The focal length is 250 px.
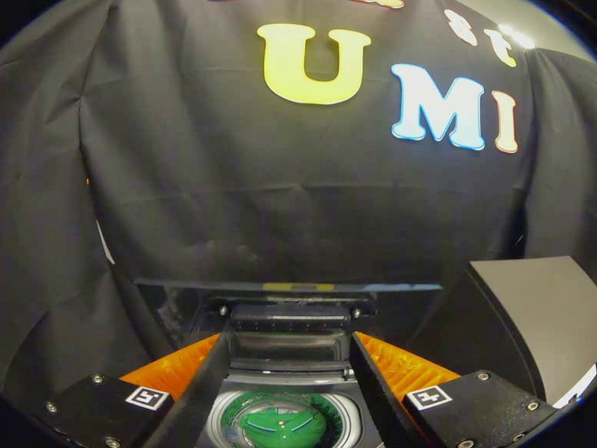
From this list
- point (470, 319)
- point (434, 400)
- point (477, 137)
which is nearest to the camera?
point (434, 400)

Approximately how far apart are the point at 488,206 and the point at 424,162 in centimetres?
38.9

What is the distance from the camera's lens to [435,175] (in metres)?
0.755

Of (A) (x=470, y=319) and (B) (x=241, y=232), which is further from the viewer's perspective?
(B) (x=241, y=232)

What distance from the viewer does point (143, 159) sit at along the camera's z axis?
0.543 meters

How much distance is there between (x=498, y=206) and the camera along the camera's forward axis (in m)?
0.810

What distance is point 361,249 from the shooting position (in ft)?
2.778

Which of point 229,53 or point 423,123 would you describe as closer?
point 229,53

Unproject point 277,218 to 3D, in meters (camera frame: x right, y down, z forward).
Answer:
(-0.064, -0.020, 0.763)

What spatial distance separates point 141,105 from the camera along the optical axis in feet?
1.557

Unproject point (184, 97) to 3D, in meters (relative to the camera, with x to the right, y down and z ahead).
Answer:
(-0.291, -0.380, 0.526)

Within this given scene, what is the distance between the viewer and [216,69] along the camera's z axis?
0.520 metres

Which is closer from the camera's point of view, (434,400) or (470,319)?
(434,400)

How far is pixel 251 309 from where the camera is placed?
0.827 feet

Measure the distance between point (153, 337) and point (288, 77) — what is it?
40.46 inches

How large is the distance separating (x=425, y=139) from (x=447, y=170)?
15.0 centimetres

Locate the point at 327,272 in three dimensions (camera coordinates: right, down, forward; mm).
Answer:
(102, 197, 872)

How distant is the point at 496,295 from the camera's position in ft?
0.804

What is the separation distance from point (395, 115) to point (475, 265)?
0.585 meters

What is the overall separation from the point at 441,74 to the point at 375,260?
32.06 inches

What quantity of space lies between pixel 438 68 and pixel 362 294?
2.864 feet

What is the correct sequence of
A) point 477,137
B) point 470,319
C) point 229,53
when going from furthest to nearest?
point 477,137, point 229,53, point 470,319

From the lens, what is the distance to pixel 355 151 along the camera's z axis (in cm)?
71.4
